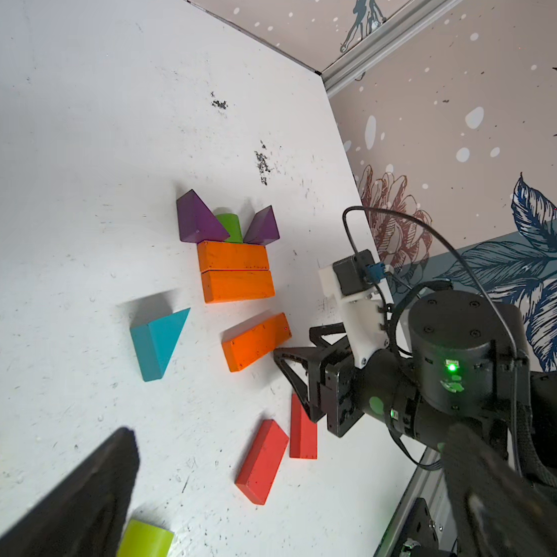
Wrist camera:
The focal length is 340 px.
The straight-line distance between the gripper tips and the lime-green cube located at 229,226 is 294 millimetres.
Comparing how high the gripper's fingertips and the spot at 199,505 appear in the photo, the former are higher.
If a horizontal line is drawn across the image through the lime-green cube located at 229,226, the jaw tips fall below it.
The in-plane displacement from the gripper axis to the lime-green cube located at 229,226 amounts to 66 millimetres left and 59 millimetres down.
